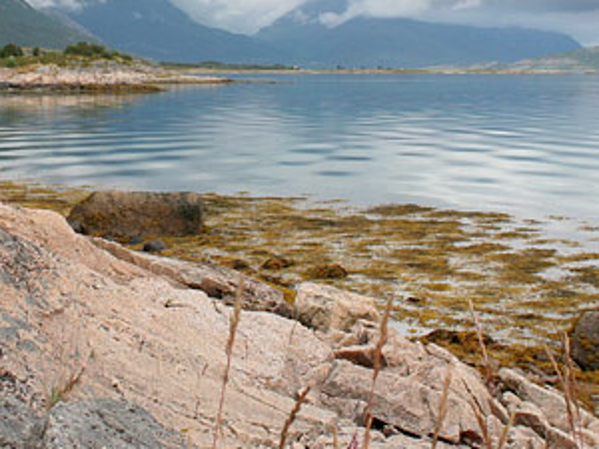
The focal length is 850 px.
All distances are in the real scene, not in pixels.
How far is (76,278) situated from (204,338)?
5.29 feet

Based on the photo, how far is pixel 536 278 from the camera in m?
20.1

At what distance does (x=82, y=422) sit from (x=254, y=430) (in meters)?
2.66

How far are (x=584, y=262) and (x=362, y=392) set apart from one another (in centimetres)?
1453

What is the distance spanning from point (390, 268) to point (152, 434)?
15.8m

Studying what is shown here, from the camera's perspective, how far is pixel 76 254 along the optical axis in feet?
38.2

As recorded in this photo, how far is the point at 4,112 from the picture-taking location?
70048 mm

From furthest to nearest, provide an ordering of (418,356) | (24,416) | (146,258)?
(146,258), (418,356), (24,416)

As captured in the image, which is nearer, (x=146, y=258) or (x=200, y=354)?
(x=200, y=354)

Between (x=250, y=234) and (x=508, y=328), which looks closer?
(x=508, y=328)

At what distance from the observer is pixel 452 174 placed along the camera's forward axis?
3690cm

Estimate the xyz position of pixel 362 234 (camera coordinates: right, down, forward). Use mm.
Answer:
(1696, 255, 24319)

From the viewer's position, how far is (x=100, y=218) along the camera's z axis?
2328 cm

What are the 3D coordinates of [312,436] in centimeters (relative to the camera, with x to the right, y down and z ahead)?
(8, 162, 666)

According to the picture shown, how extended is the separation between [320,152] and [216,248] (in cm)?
2500

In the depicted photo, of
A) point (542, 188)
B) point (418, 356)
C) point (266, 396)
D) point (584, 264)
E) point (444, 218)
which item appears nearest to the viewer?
point (266, 396)

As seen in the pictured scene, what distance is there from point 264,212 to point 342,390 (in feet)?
62.3

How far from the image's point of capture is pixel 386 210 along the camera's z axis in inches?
1096

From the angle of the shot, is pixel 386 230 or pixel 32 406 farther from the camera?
pixel 386 230

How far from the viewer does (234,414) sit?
721cm

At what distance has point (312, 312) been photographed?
1296 centimetres

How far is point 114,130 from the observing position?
56677mm

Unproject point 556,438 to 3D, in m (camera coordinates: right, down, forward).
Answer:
(2.40, 2.01, 8.52)
